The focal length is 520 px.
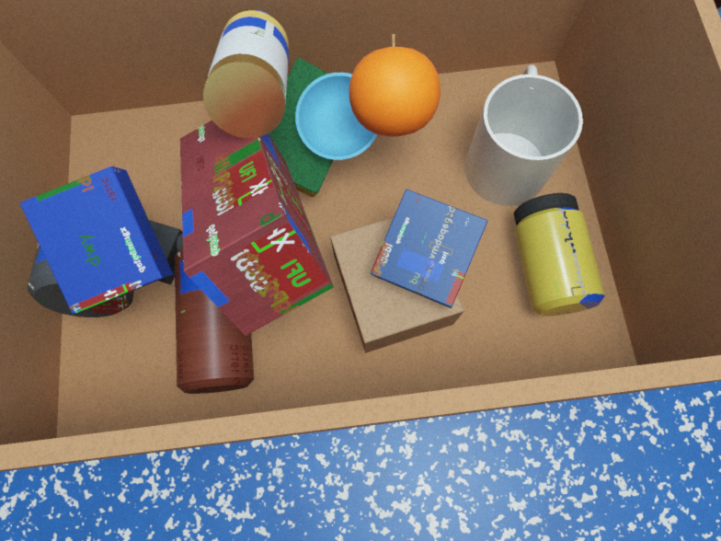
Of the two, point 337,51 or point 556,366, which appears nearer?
point 556,366

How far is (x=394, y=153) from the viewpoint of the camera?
1.937ft

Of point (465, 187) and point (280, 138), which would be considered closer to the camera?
point (280, 138)

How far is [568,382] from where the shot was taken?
30.2 centimetres

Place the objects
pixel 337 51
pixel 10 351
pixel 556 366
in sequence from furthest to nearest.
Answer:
pixel 337 51 → pixel 556 366 → pixel 10 351

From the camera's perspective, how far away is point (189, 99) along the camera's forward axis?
2.001ft

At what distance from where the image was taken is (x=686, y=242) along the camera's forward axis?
420 millimetres

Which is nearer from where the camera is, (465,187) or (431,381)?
(431,381)

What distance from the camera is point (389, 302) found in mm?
474

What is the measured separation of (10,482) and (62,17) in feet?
1.44

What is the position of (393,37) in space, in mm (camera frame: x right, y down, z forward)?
(27, -194, 436)

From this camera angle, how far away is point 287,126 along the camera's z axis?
1.672 ft

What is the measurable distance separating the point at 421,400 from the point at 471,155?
12.77 inches

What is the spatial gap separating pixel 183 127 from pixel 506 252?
1.283 feet

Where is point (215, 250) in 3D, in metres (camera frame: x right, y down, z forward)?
(-0.088, -0.012, 0.317)

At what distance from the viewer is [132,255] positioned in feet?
1.29

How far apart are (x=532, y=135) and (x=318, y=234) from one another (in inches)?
10.20

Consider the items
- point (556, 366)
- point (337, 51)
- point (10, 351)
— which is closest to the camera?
point (10, 351)

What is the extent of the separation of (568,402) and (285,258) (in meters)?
0.34

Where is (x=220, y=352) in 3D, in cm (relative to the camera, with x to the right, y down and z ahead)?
(-12.4, 7.3, 46.2)

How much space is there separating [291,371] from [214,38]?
13.44 inches

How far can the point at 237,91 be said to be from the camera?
1.234 ft

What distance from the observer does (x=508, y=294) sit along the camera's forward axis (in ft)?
1.77
